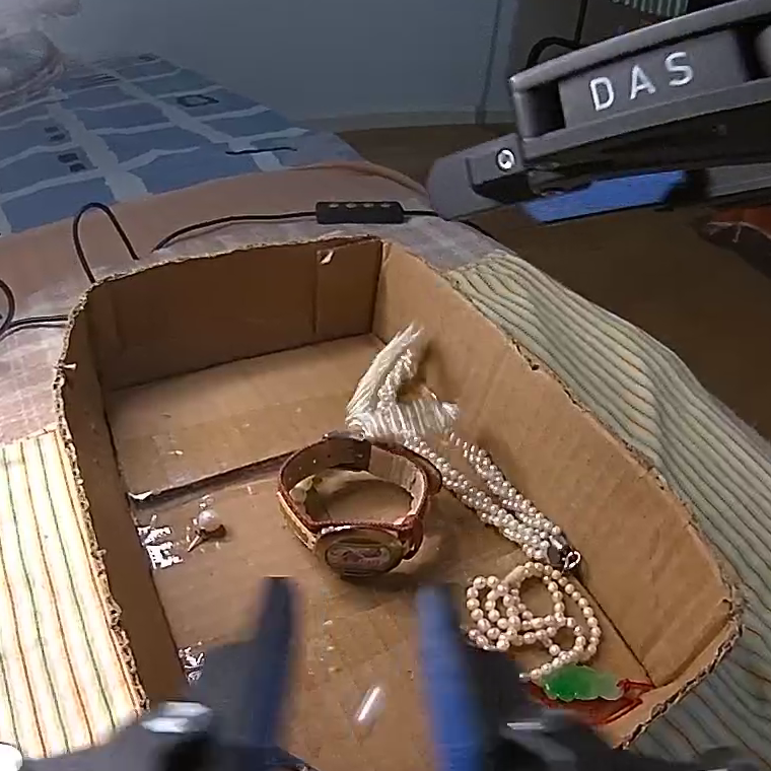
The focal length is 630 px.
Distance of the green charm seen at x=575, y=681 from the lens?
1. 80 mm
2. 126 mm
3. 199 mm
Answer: 3.
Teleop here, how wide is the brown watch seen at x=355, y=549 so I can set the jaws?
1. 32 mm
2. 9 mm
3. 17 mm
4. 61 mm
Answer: 4.
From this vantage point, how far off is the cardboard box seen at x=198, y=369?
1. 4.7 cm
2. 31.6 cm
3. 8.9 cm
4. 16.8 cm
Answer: 2.
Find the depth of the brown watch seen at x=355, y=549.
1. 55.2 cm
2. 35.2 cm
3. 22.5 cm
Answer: 3.
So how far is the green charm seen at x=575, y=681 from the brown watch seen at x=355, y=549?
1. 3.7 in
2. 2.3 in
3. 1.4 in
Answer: 1.
